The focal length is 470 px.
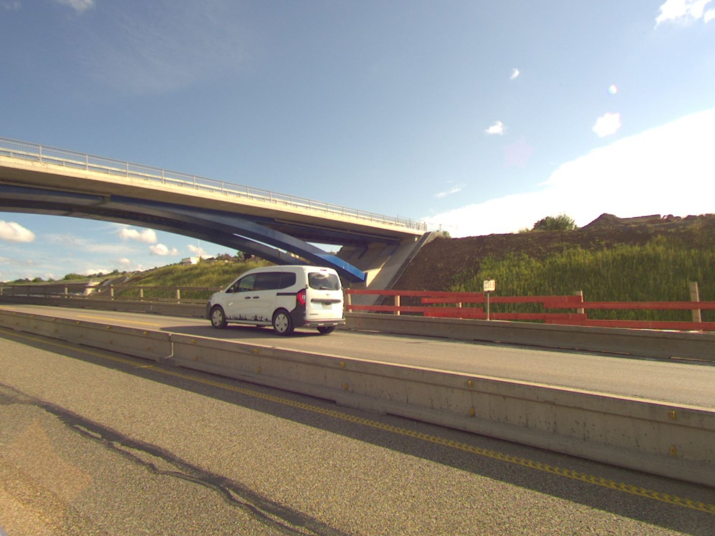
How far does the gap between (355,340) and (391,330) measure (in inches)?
35.4

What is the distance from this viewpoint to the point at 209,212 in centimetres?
3728

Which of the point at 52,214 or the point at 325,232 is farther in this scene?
the point at 325,232

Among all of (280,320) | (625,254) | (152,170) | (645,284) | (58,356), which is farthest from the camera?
(625,254)

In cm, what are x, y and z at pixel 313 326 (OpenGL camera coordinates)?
(-104, -134, -1105)

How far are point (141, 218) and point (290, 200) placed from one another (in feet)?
40.6

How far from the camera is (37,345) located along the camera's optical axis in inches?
389

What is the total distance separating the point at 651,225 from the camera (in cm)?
4350

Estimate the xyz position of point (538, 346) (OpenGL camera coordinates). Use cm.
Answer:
(409, -173, -1085)

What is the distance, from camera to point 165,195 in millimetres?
32164

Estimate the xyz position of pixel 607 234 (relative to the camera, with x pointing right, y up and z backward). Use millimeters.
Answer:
(23511, 3051, -45493)

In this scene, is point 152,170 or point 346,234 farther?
point 346,234

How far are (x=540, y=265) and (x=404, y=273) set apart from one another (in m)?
14.5

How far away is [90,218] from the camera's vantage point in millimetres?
35423

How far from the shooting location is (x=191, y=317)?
1943 centimetres

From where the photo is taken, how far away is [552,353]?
9557 millimetres

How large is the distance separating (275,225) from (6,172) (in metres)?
21.8

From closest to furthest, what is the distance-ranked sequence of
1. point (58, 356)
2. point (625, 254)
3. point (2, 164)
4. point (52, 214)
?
point (58, 356), point (2, 164), point (52, 214), point (625, 254)

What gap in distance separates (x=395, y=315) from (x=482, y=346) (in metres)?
2.12

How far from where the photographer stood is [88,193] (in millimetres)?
29636

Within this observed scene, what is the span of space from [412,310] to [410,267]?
130 feet

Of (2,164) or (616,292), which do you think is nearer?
(2,164)

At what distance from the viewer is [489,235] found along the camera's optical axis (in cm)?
5452
